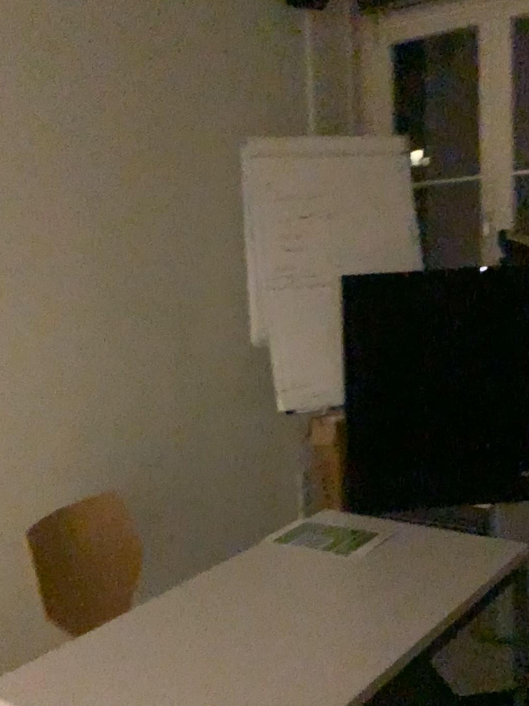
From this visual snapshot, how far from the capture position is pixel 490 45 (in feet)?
13.3

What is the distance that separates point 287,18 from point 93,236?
5.44 ft

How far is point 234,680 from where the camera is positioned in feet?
4.70

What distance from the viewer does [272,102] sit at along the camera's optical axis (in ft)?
12.3

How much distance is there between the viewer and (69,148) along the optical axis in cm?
271

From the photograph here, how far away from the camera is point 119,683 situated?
4.73 ft

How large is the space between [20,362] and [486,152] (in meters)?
2.61

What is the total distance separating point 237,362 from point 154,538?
2.79 feet

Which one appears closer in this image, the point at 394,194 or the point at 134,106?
the point at 134,106

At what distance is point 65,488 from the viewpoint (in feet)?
8.96

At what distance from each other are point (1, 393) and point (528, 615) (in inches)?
80.4

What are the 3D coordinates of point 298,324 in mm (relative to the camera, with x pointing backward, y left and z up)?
(-3163, -133, 109)

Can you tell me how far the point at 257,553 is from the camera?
2089 millimetres

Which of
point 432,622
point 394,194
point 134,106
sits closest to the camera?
point 432,622

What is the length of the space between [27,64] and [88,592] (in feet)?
5.29

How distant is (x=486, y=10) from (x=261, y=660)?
351 cm

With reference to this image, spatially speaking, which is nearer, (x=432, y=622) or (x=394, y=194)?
(x=432, y=622)

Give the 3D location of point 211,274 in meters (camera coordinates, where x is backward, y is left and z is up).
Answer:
(-3.40, 0.22, 0.32)

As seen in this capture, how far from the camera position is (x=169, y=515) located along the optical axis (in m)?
3.21

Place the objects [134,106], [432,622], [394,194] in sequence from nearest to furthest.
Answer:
[432,622], [134,106], [394,194]

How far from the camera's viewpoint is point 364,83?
433cm

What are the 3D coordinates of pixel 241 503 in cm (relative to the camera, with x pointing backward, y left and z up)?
(-358, 10, -67)
